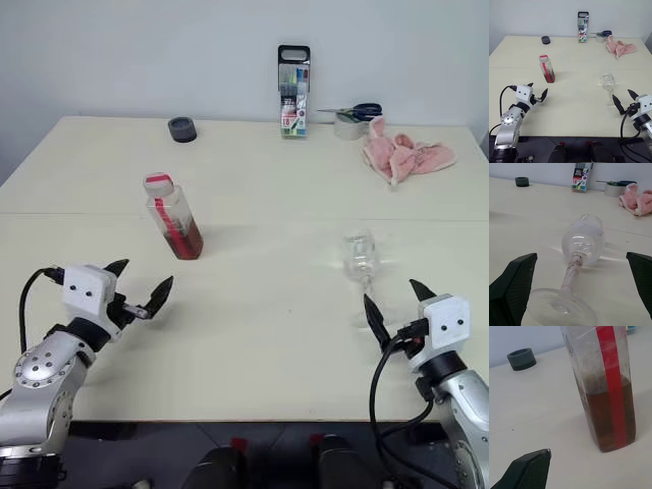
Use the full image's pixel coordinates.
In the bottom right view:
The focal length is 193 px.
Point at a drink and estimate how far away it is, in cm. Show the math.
Pixel: (605, 417)
Endpoints: (578, 388), (630, 375)
Span in the image = sqrt((630 - 578)^2 + (388 - 375)^2) = 54 px
True span: about 4.9 cm
Distance from the camera = focal length * true span / span in the image = 193 * 4.9 / 54 = 17.5 cm
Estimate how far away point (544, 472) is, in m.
0.095
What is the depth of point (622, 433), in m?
0.199
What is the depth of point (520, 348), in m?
0.599
